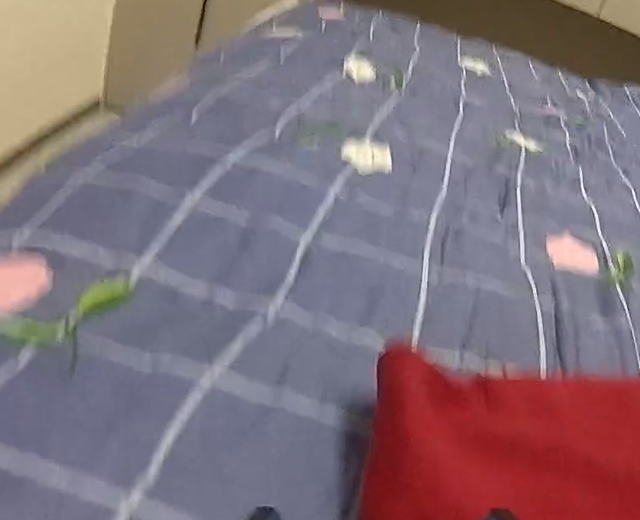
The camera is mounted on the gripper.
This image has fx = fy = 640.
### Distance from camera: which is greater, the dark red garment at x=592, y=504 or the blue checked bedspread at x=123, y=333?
the blue checked bedspread

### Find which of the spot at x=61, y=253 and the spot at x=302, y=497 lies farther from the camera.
the spot at x=61, y=253

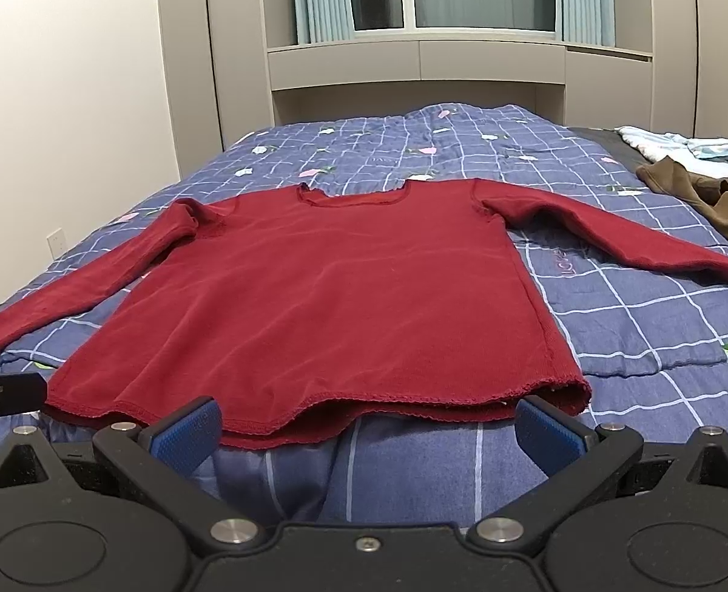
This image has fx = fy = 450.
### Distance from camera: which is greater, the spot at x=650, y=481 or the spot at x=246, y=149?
the spot at x=246, y=149

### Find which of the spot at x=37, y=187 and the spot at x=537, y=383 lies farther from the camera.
the spot at x=37, y=187

